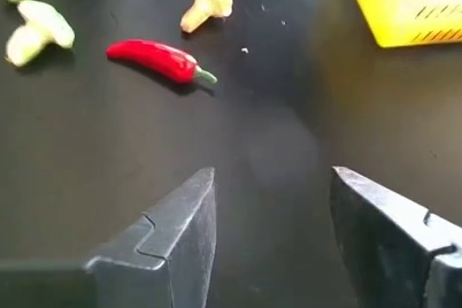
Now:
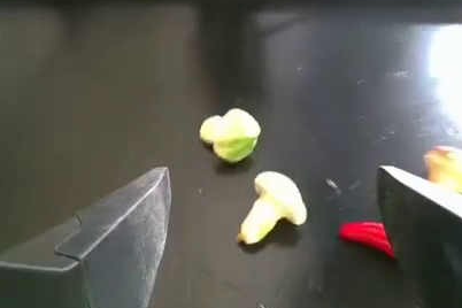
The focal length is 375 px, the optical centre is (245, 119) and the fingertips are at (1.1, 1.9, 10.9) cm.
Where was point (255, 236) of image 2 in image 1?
[21, 58]
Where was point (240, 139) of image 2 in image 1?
out of view
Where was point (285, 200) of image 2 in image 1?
[47, 25]
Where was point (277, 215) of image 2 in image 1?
[41, 39]
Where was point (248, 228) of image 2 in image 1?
[13, 51]
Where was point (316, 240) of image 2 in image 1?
[84, 60]
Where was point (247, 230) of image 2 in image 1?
[12, 53]
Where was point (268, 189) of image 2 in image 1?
[29, 16]
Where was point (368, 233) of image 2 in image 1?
[131, 50]
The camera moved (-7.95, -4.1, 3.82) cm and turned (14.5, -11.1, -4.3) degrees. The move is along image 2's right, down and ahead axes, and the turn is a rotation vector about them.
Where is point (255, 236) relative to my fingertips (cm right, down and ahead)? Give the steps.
Same point in image 1: (21, 58)
Lens distortion: small
Without the rotation = (21, 58) rotated by (-14.5, 11.1, 4.3) degrees = (114, 142)
Disparity in x = 114 - 255 = -141 px
Pixels from centre = 114 - 245 = -131 px
Depth = (focal length * move right - pixels from centre * move ahead) / disparity = (375 * (-7.95) - (-131) * 3.82) / (-141) = (-2981.25 - (-500.42)) / (-141) = -2480.83 / (-141) = 17.6 cm
Right of the camera = (x - centre x) * depth / focal length = (255 - 245) * 17.6 / 375 = 0.5 cm
Down from the camera = (y - centre y) * depth / focal length = (236 - 119) * 17.6 / 375 = 5.5 cm
Offset = (right, down, depth) - fingertips = (0.5, 5.5, 17.6) - (1.1, 1.9, 10.9) = (-0.6, 3.6, 6.7) cm
Between the fingers? no
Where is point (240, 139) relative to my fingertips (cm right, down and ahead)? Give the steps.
Same point in image 1: out of view, so can't triangulate
Estimated depth: about 20.1 cm
Right of the camera = (x - centre x) * depth / focal length = (240 - 245) * 20.1 / 375 = -0.3 cm
Down from the camera = (y - centre y) * depth / focal length = (139 - 119) * 20.1 / 375 = 1.1 cm
Offset = (right, down, depth) - fingertips = (-0.3, 1.1, 20.1) - (1.1, 1.9, 10.9) = (-1.4, -0.8, 9.2) cm
Between the fingers? no
